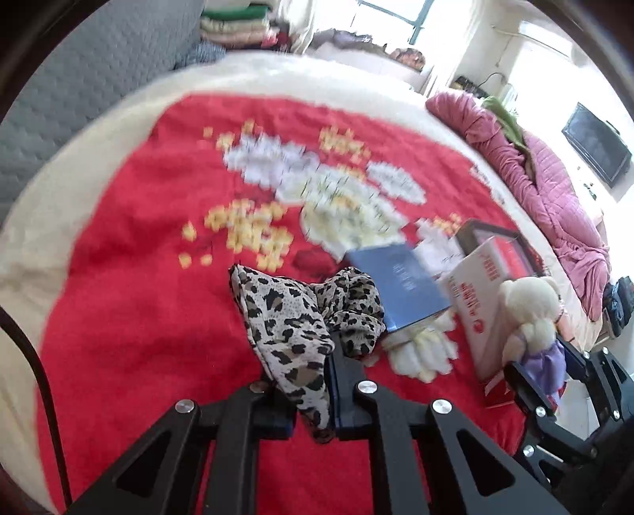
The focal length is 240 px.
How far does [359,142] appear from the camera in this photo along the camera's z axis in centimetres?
42.3

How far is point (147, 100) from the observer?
15.35 inches

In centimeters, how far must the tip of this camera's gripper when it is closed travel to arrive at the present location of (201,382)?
9.6

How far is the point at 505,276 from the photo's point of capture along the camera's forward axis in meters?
0.198

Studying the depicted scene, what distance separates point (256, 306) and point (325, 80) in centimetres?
105.7

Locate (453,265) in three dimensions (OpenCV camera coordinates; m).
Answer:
(0.190, -0.016, 0.295)

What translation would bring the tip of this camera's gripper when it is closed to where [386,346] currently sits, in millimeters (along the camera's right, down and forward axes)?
(63, 26, 68)

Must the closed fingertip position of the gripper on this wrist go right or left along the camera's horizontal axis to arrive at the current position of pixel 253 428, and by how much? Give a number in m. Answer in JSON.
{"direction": "left", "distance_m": 0.019}

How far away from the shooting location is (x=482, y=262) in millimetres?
224

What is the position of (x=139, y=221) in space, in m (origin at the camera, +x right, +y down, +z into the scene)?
(-0.181, -0.057, 0.199)

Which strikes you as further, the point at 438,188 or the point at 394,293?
the point at 438,188

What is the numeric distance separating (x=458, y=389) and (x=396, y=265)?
0.512 ft

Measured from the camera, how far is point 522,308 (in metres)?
0.126

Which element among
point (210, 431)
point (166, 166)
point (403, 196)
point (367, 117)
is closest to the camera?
point (210, 431)

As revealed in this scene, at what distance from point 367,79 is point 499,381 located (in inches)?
59.16

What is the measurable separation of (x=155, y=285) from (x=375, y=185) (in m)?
0.329

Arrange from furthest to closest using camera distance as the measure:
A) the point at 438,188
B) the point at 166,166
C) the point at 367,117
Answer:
1. the point at 367,117
2. the point at 438,188
3. the point at 166,166

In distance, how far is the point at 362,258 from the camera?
0.618 feet

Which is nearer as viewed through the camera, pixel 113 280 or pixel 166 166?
pixel 113 280

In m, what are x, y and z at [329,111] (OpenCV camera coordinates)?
(0.034, -0.378, 0.461)

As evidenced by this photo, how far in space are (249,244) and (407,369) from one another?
198 millimetres

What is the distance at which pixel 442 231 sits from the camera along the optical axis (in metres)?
0.333

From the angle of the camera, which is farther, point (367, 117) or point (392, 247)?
point (367, 117)

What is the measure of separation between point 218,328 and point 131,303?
0.083 metres

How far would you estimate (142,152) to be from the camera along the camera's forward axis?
25.0cm

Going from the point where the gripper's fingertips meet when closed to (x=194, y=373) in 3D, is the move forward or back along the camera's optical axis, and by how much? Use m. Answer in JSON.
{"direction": "forward", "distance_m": 0.025}

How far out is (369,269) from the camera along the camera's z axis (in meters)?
0.182
